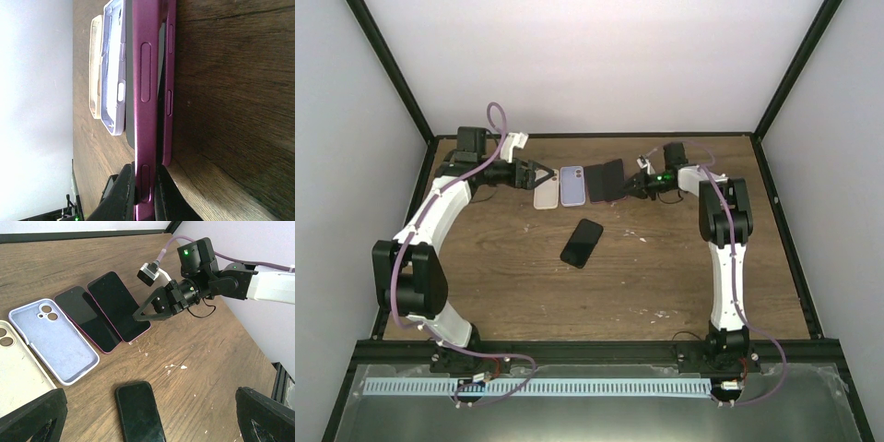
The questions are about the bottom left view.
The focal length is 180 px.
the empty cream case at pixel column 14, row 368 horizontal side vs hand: left
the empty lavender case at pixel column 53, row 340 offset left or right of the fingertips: left 163 mm
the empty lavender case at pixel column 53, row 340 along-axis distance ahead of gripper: 197 mm
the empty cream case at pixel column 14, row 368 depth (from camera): 255 mm
